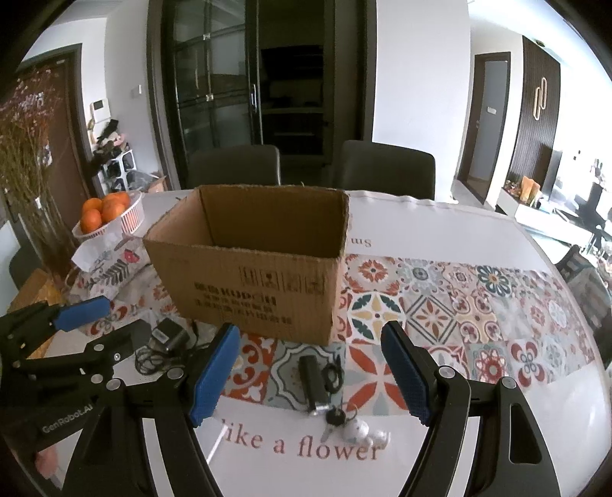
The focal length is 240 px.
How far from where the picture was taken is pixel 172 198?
674mm

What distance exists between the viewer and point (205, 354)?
85 mm

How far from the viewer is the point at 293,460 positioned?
0.606 ft

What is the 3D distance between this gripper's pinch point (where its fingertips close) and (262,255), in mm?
93

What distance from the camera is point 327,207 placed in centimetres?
31.7

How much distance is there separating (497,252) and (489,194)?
2599 millimetres

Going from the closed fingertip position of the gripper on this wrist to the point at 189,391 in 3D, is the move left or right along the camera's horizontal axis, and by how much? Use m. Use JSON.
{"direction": "left", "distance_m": 0.043}

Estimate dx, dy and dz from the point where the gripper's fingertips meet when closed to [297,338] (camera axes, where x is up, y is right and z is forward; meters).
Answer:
(-0.060, -0.017, 0.161)

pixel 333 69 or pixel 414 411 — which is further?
pixel 333 69

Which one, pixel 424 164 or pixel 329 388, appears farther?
pixel 424 164

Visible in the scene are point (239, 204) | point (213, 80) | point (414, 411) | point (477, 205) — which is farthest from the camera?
point (477, 205)

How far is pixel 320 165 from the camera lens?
166.6cm

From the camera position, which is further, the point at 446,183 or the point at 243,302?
the point at 446,183

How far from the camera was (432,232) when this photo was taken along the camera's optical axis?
1.642 feet

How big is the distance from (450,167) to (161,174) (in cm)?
216.3

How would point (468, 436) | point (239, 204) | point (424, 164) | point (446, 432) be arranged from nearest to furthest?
point (446, 432) < point (468, 436) < point (239, 204) < point (424, 164)

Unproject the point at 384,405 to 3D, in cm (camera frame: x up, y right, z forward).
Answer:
(-16.7, 8.8, 23.1)

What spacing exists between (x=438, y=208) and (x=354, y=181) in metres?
0.328

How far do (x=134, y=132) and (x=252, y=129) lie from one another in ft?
3.447

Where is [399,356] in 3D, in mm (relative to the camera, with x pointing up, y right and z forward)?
(-39, 38, 89)

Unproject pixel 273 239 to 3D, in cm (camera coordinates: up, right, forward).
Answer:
(3.8, -5.8, 37.4)

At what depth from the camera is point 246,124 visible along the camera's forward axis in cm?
137.2

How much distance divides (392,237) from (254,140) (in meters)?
1.349

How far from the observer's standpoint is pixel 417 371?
0.074m

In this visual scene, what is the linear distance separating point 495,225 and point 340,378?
2.121 feet

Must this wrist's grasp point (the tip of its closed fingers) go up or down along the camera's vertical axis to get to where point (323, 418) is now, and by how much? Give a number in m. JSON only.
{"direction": "down", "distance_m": 0.137}

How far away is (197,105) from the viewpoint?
50.49 inches
